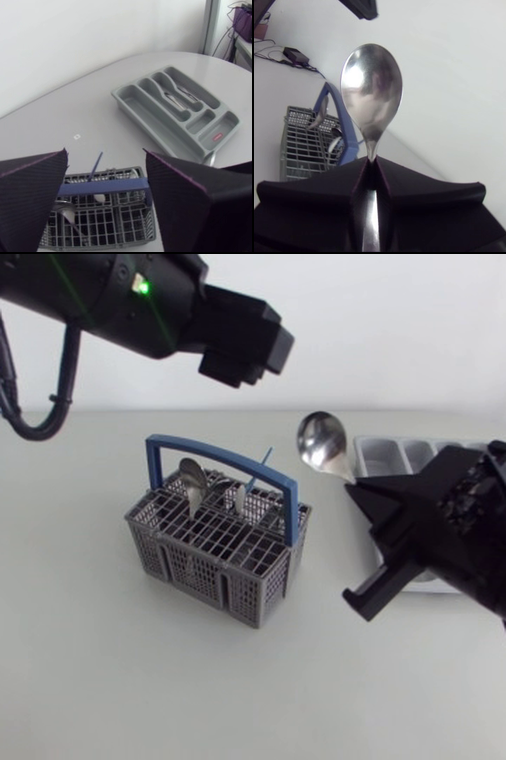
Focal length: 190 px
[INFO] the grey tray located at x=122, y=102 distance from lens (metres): 0.57
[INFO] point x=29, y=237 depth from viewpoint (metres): 0.07
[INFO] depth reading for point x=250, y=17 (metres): 0.88
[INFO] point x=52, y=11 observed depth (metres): 0.52
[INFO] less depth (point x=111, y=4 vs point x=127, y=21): point x=111, y=4
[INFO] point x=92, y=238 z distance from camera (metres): 0.27
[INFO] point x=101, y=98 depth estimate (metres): 0.68
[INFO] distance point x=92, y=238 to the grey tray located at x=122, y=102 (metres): 0.40
